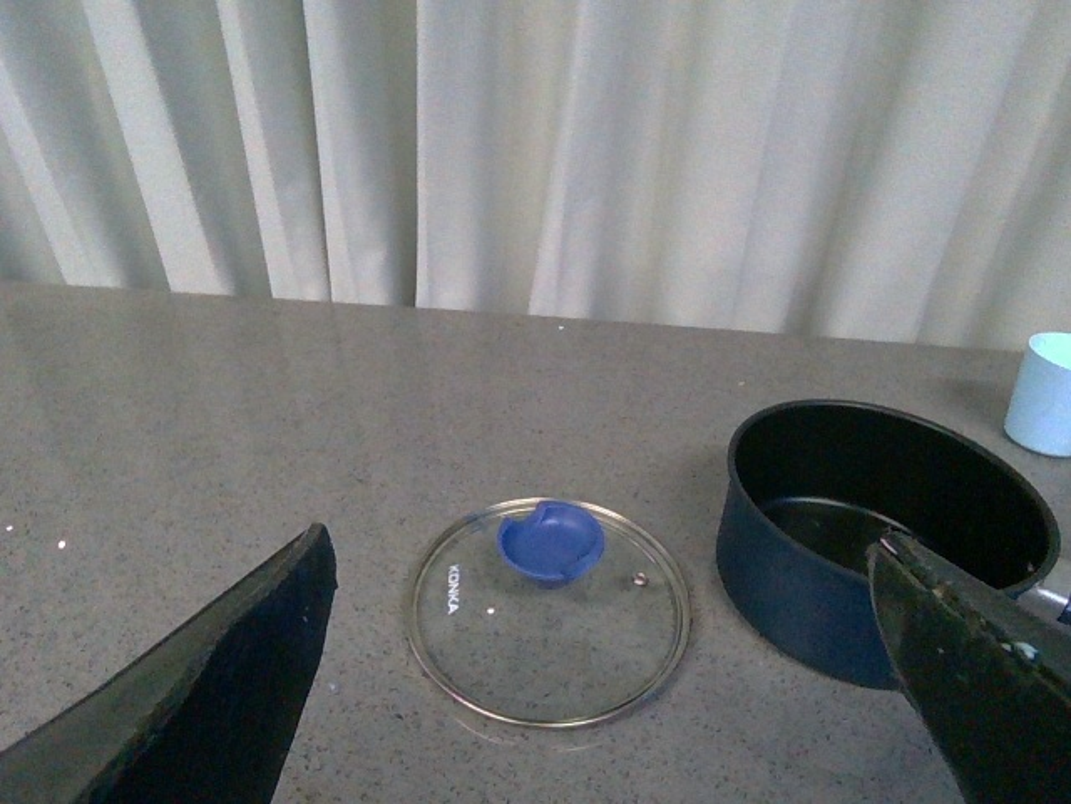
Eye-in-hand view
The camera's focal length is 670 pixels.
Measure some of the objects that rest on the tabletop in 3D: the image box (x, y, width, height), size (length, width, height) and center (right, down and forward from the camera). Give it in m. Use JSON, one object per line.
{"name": "glass pot lid", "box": [407, 497, 282, 230], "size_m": [0.163, 0.157, 0.055], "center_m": [0.008, 0.096, 0.387]}

